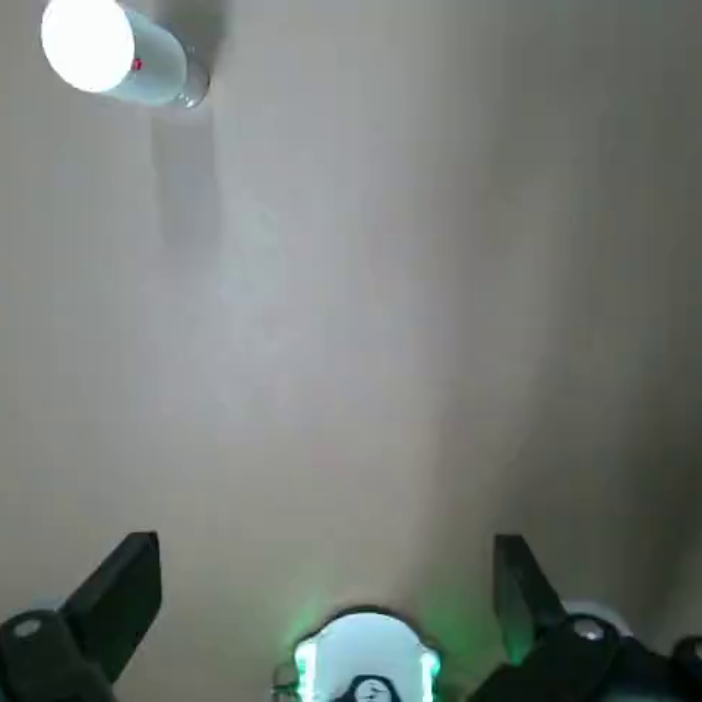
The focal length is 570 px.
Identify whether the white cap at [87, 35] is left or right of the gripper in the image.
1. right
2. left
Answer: 2. left
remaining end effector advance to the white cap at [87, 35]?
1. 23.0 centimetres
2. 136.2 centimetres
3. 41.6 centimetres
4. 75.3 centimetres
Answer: 1. 23.0 centimetres
